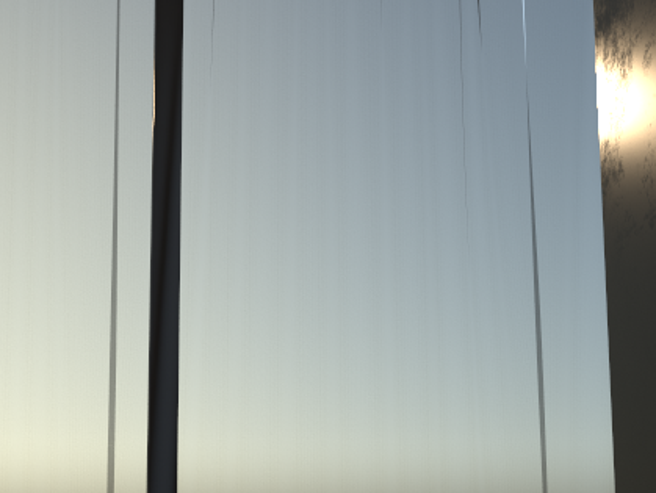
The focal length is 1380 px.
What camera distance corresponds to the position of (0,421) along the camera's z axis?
3.32 metres

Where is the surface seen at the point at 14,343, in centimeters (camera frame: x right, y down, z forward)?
(-77, 24, 335)

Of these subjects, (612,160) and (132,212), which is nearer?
(612,160)

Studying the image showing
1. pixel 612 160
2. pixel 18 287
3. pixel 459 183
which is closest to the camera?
pixel 612 160

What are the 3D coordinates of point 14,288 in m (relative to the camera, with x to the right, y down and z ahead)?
(-0.77, 0.11, 3.39)

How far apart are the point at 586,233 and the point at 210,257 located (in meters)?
1.01

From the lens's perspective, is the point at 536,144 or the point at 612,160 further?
the point at 536,144

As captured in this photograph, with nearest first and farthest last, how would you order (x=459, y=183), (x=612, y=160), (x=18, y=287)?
(x=612, y=160)
(x=18, y=287)
(x=459, y=183)

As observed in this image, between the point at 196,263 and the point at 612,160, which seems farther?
the point at 196,263

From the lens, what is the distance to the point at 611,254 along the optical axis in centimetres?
51

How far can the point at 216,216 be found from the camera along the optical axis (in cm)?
354

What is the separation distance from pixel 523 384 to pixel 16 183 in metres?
1.39

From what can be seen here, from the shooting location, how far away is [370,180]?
11.7 feet

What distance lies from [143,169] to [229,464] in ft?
2.54

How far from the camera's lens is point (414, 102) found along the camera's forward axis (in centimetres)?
366

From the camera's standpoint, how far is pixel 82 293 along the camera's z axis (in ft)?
11.2

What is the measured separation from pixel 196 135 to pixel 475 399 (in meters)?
0.97

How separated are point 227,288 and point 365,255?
36 centimetres

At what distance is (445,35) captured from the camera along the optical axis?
370 centimetres

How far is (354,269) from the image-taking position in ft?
11.7

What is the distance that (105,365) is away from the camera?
336 cm

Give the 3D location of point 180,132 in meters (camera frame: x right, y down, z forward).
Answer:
(-0.38, -0.29, 3.55)

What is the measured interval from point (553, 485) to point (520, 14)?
1283 mm
